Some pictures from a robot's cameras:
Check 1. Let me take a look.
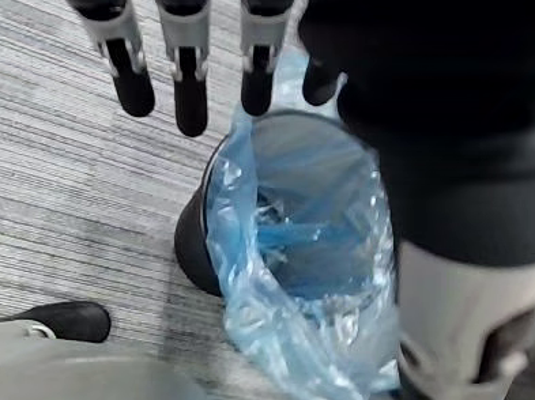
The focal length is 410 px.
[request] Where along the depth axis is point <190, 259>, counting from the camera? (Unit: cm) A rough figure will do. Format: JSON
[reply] {"estimate_cm": 53}
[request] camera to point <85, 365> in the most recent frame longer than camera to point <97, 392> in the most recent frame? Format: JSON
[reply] {"estimate": true}
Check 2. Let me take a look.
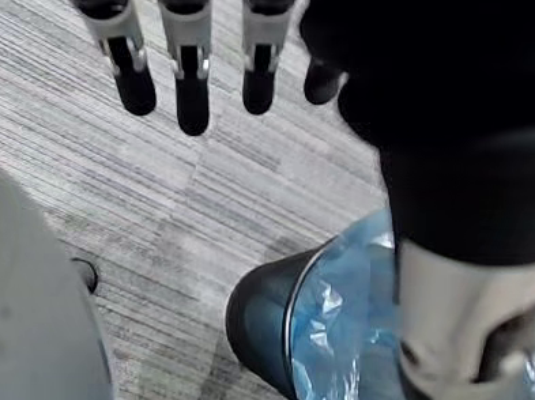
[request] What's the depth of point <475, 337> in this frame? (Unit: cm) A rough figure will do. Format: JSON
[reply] {"estimate_cm": 7}
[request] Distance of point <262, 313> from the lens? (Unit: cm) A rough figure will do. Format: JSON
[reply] {"estimate_cm": 49}
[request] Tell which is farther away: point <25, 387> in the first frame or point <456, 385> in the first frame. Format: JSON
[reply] {"estimate": "point <25, 387> in the first frame"}
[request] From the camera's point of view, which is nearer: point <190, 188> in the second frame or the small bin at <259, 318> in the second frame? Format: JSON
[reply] {"estimate": "small bin at <259, 318> in the second frame"}
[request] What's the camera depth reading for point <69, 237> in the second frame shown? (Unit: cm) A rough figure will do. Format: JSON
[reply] {"estimate_cm": 51}
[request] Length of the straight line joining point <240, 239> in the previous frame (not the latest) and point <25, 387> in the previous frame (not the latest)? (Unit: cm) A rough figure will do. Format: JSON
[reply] {"estimate_cm": 20}
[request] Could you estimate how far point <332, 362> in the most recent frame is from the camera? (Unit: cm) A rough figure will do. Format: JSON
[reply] {"estimate_cm": 31}
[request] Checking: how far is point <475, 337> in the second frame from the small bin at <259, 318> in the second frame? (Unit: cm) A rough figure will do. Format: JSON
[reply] {"estimate_cm": 44}
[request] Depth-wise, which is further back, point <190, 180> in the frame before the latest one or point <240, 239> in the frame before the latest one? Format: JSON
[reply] {"estimate": "point <190, 180> in the frame before the latest one"}
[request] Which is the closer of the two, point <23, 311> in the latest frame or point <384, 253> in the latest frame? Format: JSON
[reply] {"estimate": "point <23, 311> in the latest frame"}
